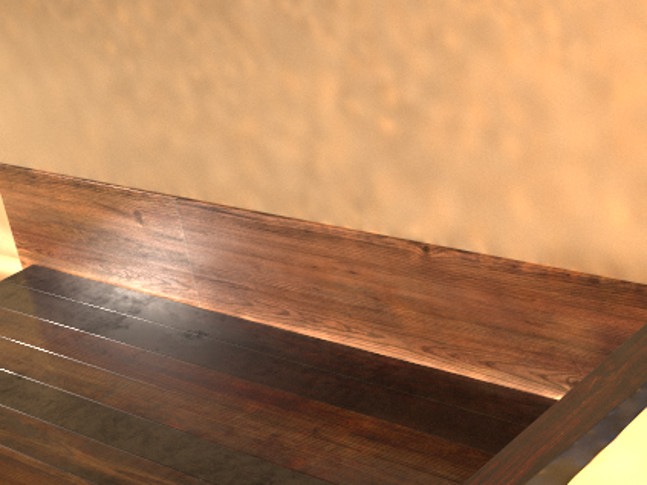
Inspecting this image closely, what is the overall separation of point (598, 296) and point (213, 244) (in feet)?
3.79

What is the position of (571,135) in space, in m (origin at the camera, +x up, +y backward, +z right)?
(0.21, -2.61, 0.48)

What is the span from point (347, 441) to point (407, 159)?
24.3 inches

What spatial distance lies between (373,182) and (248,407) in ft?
1.93

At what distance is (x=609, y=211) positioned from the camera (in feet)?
8.59

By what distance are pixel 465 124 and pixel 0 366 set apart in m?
1.45

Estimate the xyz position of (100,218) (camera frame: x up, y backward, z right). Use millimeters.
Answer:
(67, -3792, -613)

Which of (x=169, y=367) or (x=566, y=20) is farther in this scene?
(x=169, y=367)

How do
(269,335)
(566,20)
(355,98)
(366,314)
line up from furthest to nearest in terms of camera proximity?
(269,335)
(366,314)
(355,98)
(566,20)

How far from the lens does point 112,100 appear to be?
355 cm

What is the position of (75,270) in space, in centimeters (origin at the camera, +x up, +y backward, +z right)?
(-8, -399, -71)

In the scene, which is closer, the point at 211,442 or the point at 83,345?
the point at 211,442

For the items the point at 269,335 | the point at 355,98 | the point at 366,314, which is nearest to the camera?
the point at 355,98

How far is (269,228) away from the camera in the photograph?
131 inches

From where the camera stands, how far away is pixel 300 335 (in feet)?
11.1

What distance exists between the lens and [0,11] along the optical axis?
3726mm

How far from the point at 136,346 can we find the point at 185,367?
21cm

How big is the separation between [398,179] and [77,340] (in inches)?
42.7

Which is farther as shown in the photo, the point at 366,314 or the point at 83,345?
the point at 83,345

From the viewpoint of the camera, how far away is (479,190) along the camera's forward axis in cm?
283

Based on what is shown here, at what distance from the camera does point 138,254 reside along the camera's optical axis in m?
3.74

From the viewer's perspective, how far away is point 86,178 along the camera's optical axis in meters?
3.78

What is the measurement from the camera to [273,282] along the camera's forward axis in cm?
340
